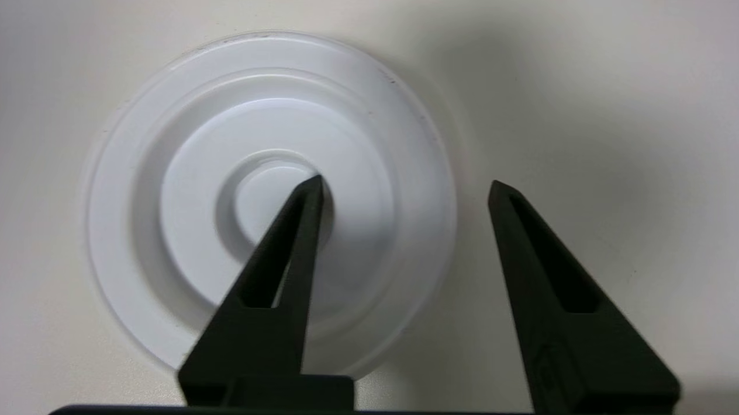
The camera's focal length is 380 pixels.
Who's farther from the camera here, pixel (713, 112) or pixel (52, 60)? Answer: Pixel (713, 112).
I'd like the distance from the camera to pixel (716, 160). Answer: Roughly 15 cm.
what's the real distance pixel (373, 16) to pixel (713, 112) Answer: Roughly 15 cm.
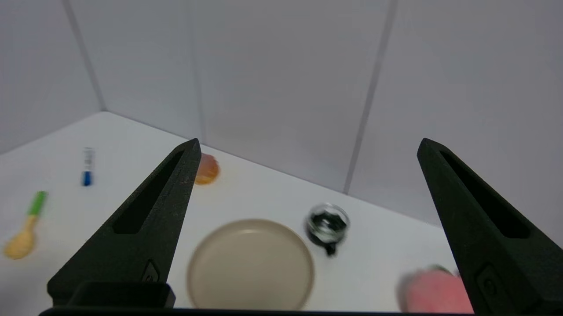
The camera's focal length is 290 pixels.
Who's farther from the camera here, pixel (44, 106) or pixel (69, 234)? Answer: Pixel (44, 106).
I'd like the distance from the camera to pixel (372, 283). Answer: Roughly 50 cm.
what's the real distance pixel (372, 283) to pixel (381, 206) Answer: Roughly 21 cm.
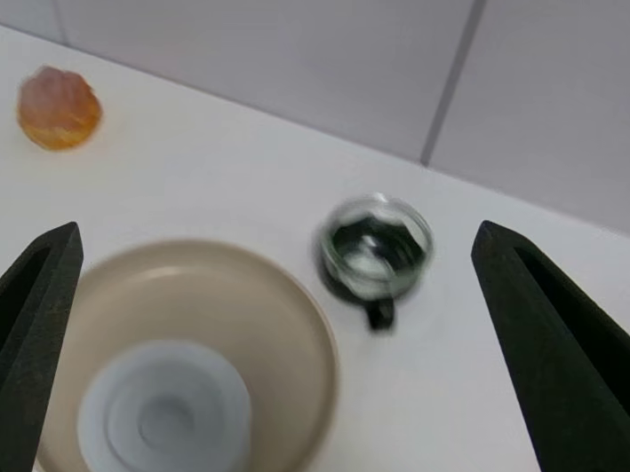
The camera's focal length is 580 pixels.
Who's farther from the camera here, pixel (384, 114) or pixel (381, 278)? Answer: Pixel (384, 114).
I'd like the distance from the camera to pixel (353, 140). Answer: Roughly 59 cm.
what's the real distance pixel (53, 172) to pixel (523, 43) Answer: Roughly 41 cm.
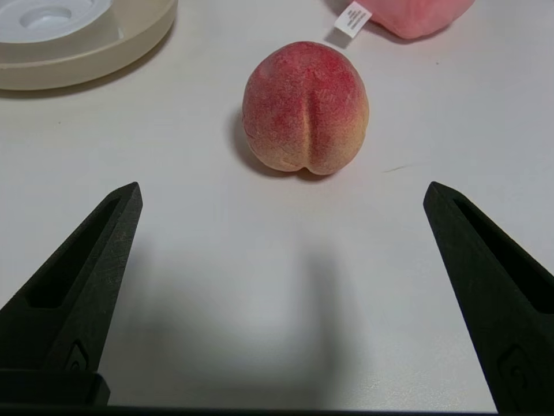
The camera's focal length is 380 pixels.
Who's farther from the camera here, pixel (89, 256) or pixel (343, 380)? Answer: Pixel (343, 380).
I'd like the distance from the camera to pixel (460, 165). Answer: Roughly 27 cm.
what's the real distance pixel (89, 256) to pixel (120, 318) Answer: Roughly 10 cm.
